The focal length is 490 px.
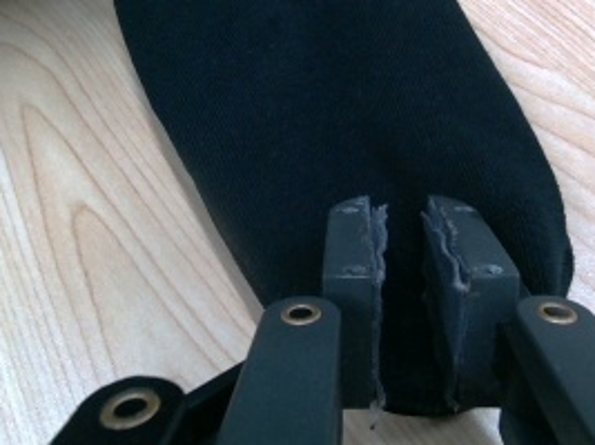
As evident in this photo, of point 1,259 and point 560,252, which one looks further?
point 1,259

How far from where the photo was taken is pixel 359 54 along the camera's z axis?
128mm

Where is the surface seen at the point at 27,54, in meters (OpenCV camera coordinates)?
(-0.094, -0.059, 0.181)

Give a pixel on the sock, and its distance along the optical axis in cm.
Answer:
(335, 90), 12.5 cm

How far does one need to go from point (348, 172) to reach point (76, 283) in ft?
0.251

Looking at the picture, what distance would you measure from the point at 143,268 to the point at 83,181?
0.122ft

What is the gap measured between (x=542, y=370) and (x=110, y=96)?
0.150m

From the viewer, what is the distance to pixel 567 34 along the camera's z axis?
135 millimetres

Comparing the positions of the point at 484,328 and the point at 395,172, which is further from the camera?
the point at 395,172

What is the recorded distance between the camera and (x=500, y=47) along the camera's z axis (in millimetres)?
138

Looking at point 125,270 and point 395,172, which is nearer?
point 395,172

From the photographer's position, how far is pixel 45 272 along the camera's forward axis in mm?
136

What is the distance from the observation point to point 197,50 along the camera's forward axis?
153 mm

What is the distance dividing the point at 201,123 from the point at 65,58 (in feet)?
0.248

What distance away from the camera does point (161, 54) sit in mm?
157

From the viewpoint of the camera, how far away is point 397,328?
0.089m

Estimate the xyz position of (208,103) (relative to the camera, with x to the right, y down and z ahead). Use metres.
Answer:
(-0.024, -0.033, 0.137)

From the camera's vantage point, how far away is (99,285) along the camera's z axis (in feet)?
0.427
